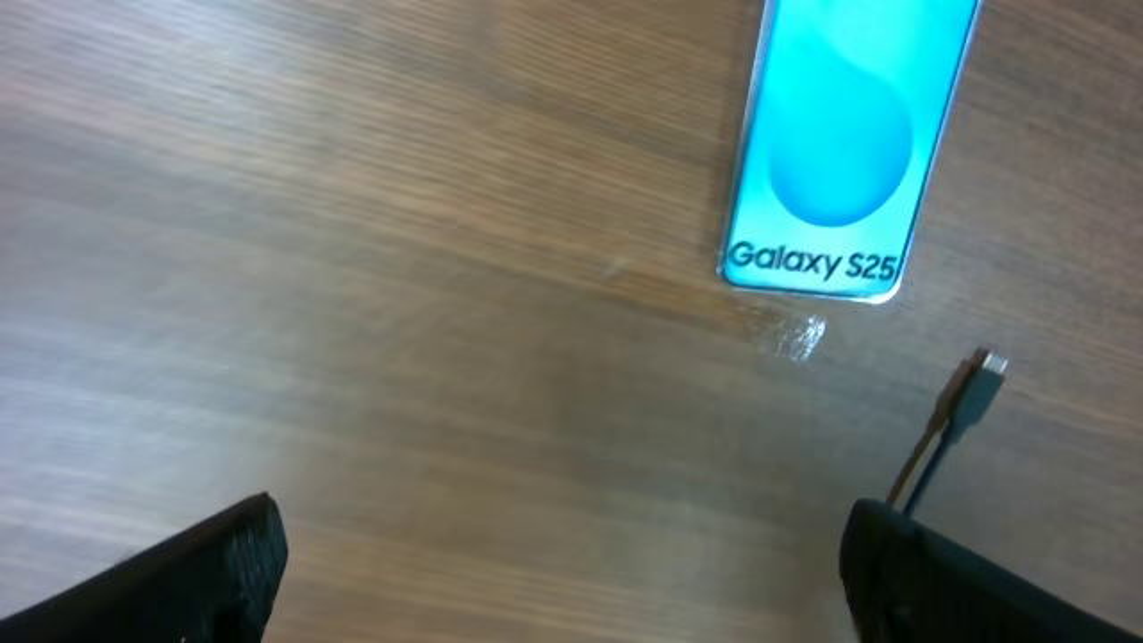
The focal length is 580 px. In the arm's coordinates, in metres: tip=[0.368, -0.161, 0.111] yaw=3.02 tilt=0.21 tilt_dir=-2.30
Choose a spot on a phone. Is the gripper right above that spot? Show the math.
Phone: pixel (859, 59)
Going straight down, the gripper lands at: (530, 321)
Gap right in the picture ~ 0.108 m
Gap up in the picture ~ 0.090 m
Picture right, in the arm's axes = (cos(yaw), sin(yaw)) = (cos(3.02), sin(3.02)) = (-0.993, 0.121)
Picture up, in the arm's axes = (-sin(yaw), cos(yaw)) = (-0.121, -0.993)
Move = gap right * picture right + gap up * picture up = 0.108 * (-0.993, 0.121) + 0.090 * (-0.121, -0.993) = (-0.118, -0.076) m
New position = tip + move = (0.368, -0.161) + (-0.118, -0.076) = (0.250, -0.237) m
Distance to move = sqrt((-0.118)**2 + (-0.076)**2) = 0.140 m
Lined up (within 0.02 m)? 0.140 >= 0.02, so no
